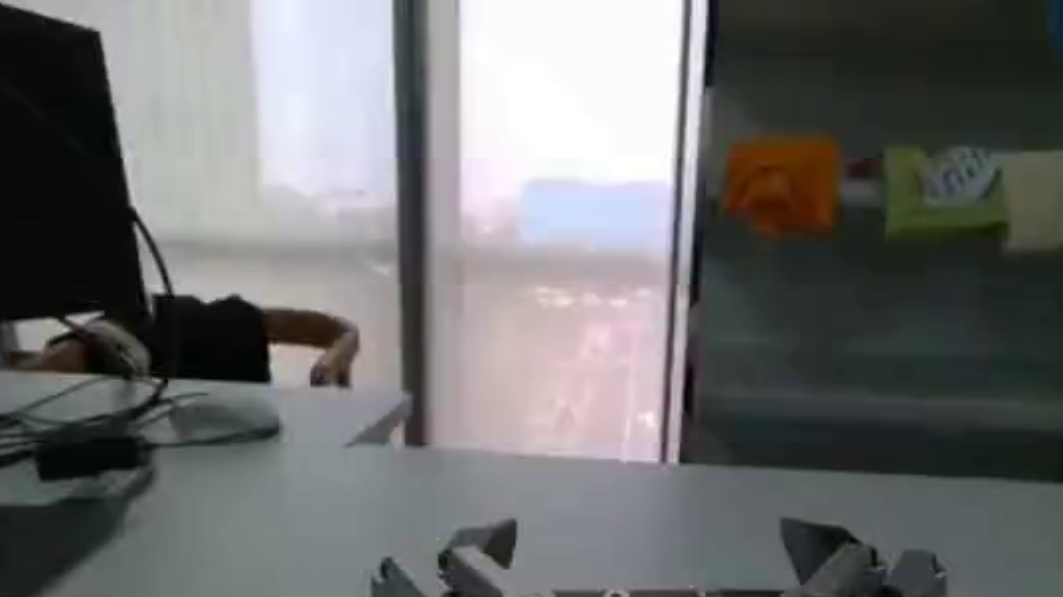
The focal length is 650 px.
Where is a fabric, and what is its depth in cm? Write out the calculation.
Pixel: (783, 172)
Edges: (726, 186), (838, 186)
Span in the image = 838 - 726 = 112 px
Physical span ≈ 18.1 cm
Depth = focal length × physical span / span in the image = 650 × 18.1 / 112 = 105.0 cm
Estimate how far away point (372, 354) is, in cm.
180.5
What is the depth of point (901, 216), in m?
1.046
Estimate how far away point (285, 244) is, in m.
1.756
